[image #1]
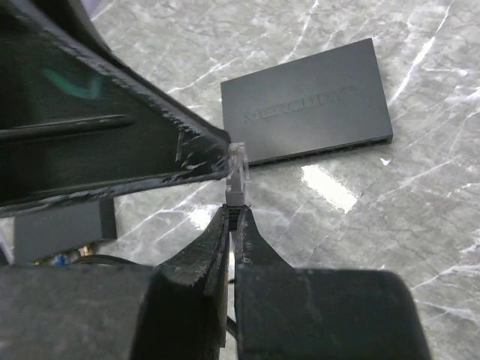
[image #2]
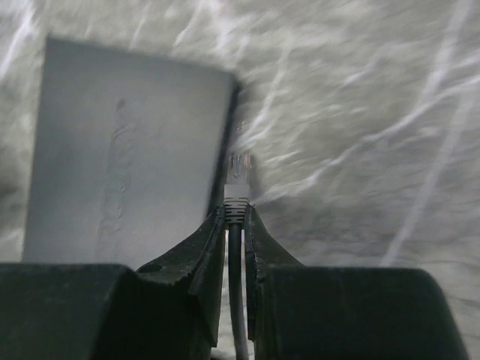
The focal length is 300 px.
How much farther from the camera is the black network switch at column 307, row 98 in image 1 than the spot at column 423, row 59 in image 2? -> 134 millimetres.
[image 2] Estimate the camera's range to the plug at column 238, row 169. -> Approx. 154 millimetres.
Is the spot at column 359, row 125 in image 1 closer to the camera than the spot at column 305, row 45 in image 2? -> No.
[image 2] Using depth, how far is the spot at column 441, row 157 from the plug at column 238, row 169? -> Approx. 109 millimetres.
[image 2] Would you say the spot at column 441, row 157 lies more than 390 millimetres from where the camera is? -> No.
